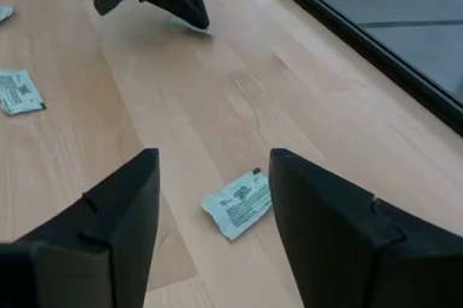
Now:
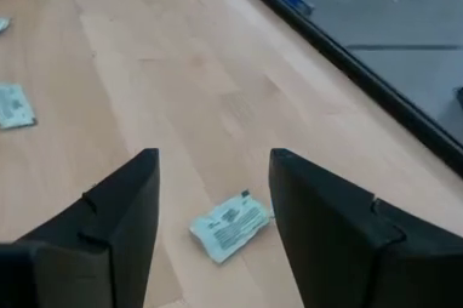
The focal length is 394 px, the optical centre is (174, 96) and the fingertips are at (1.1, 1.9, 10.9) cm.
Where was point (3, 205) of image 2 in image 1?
[15, 192]
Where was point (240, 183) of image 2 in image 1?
[251, 161]
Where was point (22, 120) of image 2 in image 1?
[30, 105]
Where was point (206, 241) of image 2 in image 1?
[219, 219]
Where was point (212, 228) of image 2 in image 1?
[224, 205]
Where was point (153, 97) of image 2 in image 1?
[160, 78]
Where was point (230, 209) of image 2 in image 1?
[242, 186]
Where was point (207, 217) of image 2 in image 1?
[219, 195]
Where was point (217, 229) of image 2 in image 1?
[229, 206]
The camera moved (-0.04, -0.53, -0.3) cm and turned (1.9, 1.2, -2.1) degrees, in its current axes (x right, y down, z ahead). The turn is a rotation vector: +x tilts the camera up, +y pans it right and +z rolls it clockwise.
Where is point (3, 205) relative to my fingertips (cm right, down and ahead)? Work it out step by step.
Same point in image 1: (15, 192)
Lens distortion: small
With the camera's turn undone = (15, 192) rotated by (-1.9, -1.2, 2.1) degrees = (0, 201)
Disparity in y = 201 - 205 = -4 px, too small to triangulate
Depth ≈ 24.7 cm
Right of the camera = (x - centre x) · depth / focal length = (3 - 174) · 24.7 / 394 = -10.7 cm
Down from the camera = (y - centre y) · depth / focal length = (205 - 96) · 24.7 / 394 = 6.8 cm
Offset = (right, down, depth) - fingertips = (-10.7, 6.8, 24.7) - (1.1, 1.9, 10.9) = (-11.8, 4.9, 13.8) cm
Between the fingers? no
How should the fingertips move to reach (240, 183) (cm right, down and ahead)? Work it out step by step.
Same point in image 1: (251, 161)
Lens distortion: small
With the camera's turn undone = (251, 161) rotated by (-1.9, -1.2, 2.1) degrees = (240, 177)
Disparity in y = 177 - 183 = -6 px, too small to triangulate
Depth ≈ 30.3 cm
Right of the camera = (x - centre x) · depth / focal length = (240 - 174) · 30.3 / 394 = 5.1 cm
Down from the camera = (y - centre y) · depth / focal length = (183 - 96) · 30.3 / 394 = 6.7 cm
Offset = (right, down, depth) - fingertips = (5.1, 6.7, 30.3) - (1.1, 1.9, 10.9) = (4.0, 4.8, 19.4) cm
Between the fingers? no
